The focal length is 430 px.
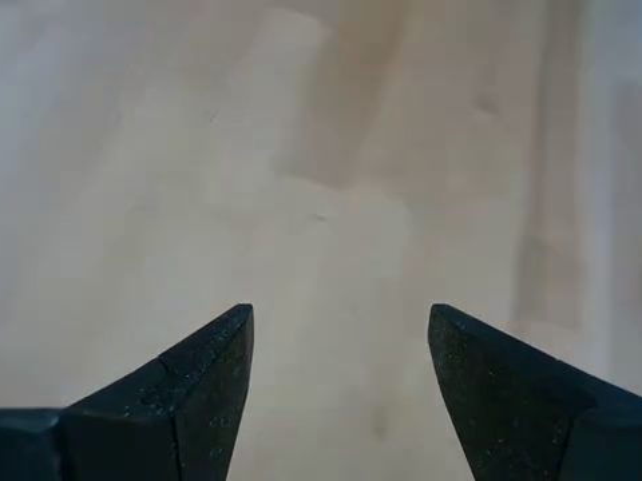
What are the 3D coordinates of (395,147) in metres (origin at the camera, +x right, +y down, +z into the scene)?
(0.043, -0.055, 0.259)

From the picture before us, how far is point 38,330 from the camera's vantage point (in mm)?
201

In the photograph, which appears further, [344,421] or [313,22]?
[313,22]

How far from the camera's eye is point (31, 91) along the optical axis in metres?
0.262

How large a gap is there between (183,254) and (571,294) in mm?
201

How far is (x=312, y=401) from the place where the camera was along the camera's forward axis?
196 mm

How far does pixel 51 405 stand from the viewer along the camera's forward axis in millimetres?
194

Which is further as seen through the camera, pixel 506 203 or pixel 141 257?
pixel 506 203

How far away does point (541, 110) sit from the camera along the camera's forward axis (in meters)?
0.279

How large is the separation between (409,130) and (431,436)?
0.558 ft

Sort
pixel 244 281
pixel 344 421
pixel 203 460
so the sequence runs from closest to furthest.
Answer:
1. pixel 203 460
2. pixel 344 421
3. pixel 244 281

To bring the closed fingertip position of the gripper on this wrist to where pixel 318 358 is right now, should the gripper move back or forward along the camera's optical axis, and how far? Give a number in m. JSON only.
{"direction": "forward", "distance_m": 0.095}

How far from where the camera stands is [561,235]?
0.242 metres

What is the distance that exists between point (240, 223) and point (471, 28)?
0.709ft

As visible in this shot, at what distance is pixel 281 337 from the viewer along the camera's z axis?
208mm

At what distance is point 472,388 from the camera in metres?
0.084

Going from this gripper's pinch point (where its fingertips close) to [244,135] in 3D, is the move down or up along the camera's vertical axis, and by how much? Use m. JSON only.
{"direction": "up", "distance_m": 0.083}

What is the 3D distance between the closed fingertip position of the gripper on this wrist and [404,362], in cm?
11.0

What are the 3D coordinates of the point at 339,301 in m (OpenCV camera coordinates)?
(0.009, 0.030, 0.217)

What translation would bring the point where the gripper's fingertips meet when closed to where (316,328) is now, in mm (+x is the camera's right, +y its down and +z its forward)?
(-7, 22, 101)

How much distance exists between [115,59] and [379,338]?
24.2cm

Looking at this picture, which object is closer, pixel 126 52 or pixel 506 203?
pixel 506 203

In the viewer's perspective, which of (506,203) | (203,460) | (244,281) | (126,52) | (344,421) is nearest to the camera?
(203,460)

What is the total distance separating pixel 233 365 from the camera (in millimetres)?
84

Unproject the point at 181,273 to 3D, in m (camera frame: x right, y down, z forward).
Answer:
(-0.072, 0.017, 0.218)

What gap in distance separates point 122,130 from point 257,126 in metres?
0.081

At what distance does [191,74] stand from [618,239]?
27.0 centimetres
